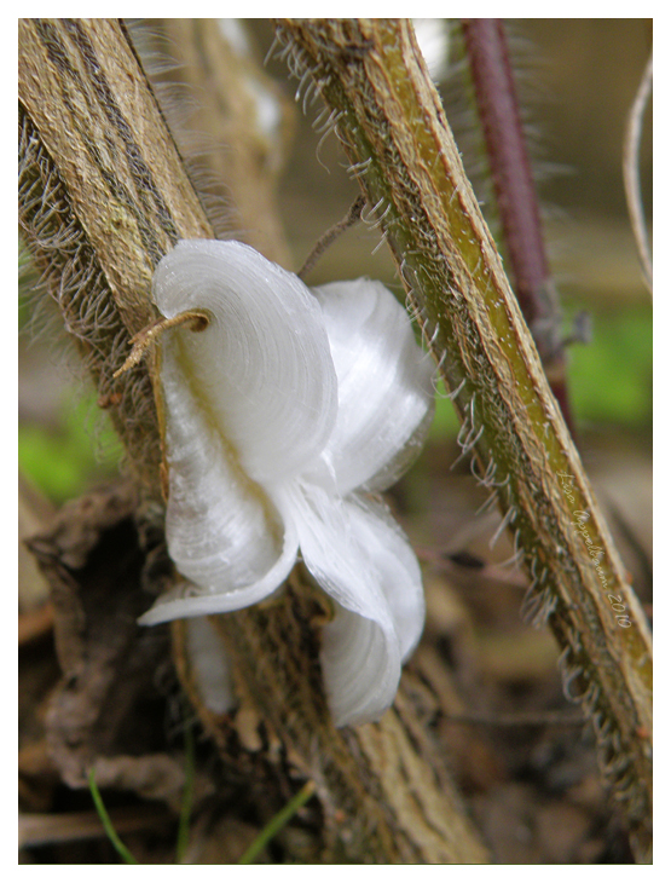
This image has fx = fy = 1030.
The brown dried stem seen at [489, 370] is at a depth of 11.3 cm.
The green hairy stem seen at [104, 304] is at a depth of 11.2 cm.
The point at [491, 294] is at a depth of 11.1 cm.
